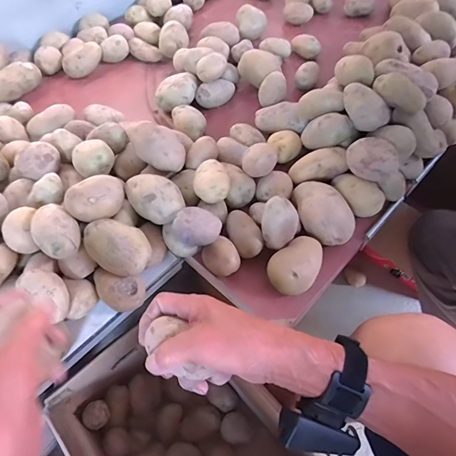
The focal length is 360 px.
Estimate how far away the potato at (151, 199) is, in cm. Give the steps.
Opposite edges: (127, 198), (183, 198)
Actual size ≈ 8.0 cm
Apparent size = 183 - 127 = 56 px
Distance from the camera = focal length × actual size / apparent size = 360 × 8.0 / 56 = 51.4 cm
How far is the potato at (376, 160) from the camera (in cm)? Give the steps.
Opposite edges: (346, 161), (400, 162)
Actual size ≈ 7.9 cm
Apparent size = √((400 - 346)² + (162 - 161)²) = 54 px
Distance from the camera = focal length × actual size / apparent size = 360 × 7.9 / 54 = 52.7 cm
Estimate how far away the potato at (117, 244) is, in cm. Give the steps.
Opposite edges: (84, 247), (151, 247)
Actual size ≈ 8.9 cm
Apparent size = 151 - 84 = 67 px
Distance from the camera = focal length × actual size / apparent size = 360 × 8.9 / 67 = 47.8 cm
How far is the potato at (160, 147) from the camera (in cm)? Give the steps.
Opposite edges: (130, 130), (184, 163)
Actual size ≈ 9.7 cm
Apparent size = √((184 - 130)² + (163 - 130)²) = 63 px
Distance from the camera = focal length × actual size / apparent size = 360 × 9.7 / 63 = 55.4 cm
